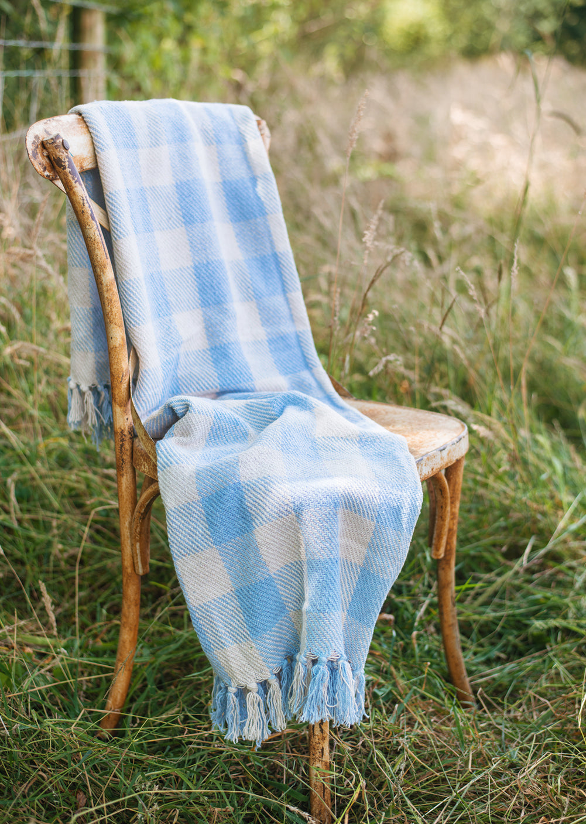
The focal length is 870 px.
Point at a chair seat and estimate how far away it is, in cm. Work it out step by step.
Position in the image: (400, 420)
Endpoints: (135, 450), (466, 433)
Apparent span = sqrt((466 - 135)**2 + (450 - 433)**2) = 331 px
Physical span ~ 46.4 cm
Depth = focal length * physical span / apparent span = 870 * 46.4 / 331 = 122.0 cm
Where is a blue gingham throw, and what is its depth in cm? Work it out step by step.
Position in the image: (242, 416)
Endpoints: (147, 105), (335, 722)
Apparent span = sqrt((335 - 147)**2 + (722 - 105)**2) = 645 px
Physical span ~ 84.5 cm
Depth = focal length * physical span / apparent span = 870 * 84.5 / 645 = 114.0 cm
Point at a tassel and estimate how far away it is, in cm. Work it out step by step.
Position in the image: (345, 696)
Endpoints: (343, 658), (347, 726)
Apparent span = sqrt((347 - 343)**2 + (726 - 658)**2) = 68 px
Physical span ~ 7.7 cm
Depth = focal length * physical span / apparent span = 870 * 7.7 / 68 = 98.5 cm
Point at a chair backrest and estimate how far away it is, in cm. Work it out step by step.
Position in the image: (65, 167)
Endpoints: (68, 115), (134, 497)
Apparent span = sqrt((134 - 68)**2 + (497 - 115)**2) = 388 px
Physical span ~ 48.9 cm
Depth = focal length * physical span / apparent span = 870 * 48.9 / 388 = 109.6 cm
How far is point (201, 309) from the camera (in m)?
1.271
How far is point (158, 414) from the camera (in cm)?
115.7
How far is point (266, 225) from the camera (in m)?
1.331
